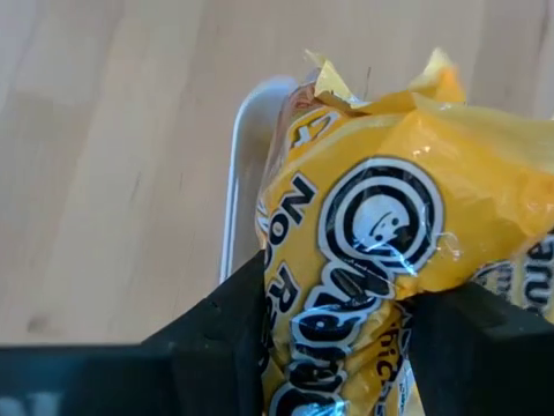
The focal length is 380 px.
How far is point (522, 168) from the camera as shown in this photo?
0.066 m

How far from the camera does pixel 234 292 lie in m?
0.077

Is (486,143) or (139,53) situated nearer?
(486,143)

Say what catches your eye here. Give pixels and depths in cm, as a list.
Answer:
- yellow Maruchan noodle packet (426,198): 6.8 cm

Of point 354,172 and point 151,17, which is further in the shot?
point 151,17

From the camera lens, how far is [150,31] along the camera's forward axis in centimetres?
23.3

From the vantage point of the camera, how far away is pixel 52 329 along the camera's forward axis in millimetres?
211

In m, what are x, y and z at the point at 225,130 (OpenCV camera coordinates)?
(-0.031, -0.048, 0.234)

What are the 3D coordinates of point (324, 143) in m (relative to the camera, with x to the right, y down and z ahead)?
(0.010, -0.013, 0.075)

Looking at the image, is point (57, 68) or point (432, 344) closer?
point (432, 344)

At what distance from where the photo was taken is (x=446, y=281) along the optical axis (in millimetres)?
70

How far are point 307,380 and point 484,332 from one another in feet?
0.118

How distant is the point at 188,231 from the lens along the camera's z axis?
22.6 centimetres

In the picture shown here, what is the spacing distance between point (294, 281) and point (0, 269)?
207mm

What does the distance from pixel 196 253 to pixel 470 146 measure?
18.1cm

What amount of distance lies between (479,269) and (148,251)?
190 mm

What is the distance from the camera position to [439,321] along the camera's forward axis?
72 mm

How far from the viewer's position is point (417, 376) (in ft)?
0.274
